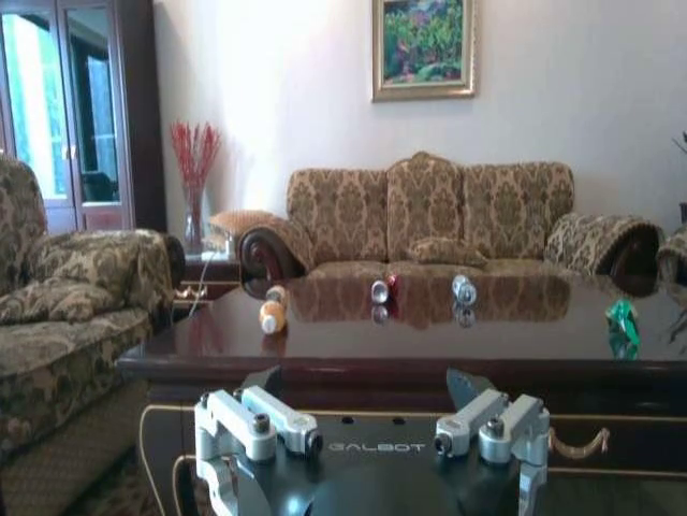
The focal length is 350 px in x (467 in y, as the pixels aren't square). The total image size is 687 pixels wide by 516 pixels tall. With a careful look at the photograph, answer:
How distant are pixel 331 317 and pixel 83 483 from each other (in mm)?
960

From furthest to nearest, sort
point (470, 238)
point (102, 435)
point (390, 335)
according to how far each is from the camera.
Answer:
point (470, 238)
point (102, 435)
point (390, 335)

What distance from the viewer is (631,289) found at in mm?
1199

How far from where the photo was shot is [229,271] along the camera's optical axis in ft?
6.891

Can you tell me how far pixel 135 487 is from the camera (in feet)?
4.071

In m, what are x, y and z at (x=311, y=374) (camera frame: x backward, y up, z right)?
(-0.732, -0.181, -0.075)

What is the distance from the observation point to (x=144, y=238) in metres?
1.539

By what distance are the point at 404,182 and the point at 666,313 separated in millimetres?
1713

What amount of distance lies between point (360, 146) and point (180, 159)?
4.634 ft

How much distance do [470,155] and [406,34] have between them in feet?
2.842

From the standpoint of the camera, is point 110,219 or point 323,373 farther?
point 110,219

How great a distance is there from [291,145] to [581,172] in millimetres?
2294

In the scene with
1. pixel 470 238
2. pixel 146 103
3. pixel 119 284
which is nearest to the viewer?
pixel 119 284

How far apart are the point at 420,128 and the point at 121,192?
7.584 ft

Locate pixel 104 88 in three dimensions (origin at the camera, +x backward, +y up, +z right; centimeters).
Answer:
(-256.3, 96.0, -181.3)

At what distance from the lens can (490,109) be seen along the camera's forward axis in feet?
8.817

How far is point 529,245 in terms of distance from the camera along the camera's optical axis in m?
2.360

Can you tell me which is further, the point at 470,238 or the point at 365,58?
the point at 365,58

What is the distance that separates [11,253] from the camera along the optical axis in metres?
1.452

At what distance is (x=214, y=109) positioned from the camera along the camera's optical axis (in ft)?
9.427

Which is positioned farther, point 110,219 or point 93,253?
point 110,219

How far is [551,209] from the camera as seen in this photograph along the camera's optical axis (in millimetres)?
2359

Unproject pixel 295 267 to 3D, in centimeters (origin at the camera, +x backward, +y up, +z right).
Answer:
(-202.8, -2.9, -30.3)
